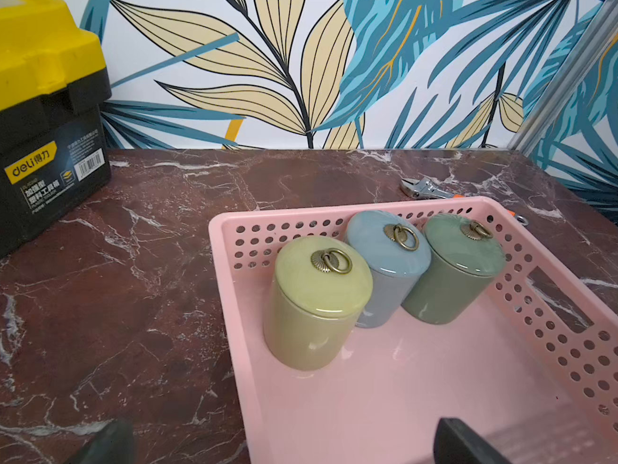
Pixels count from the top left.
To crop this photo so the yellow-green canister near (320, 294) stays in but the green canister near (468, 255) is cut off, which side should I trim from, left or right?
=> Right.
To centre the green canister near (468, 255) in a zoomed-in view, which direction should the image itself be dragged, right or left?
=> Left.
